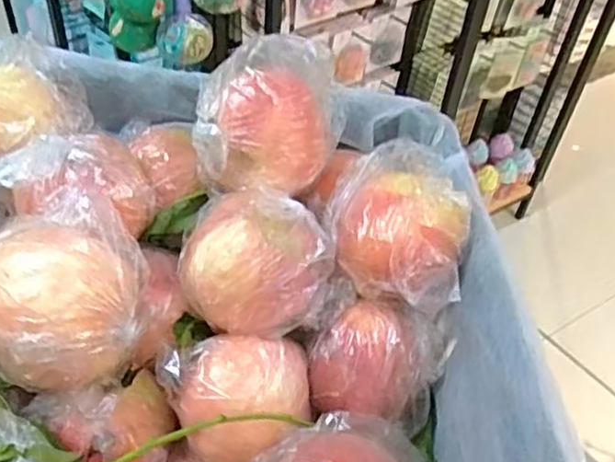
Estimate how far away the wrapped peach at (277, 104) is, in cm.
38.6
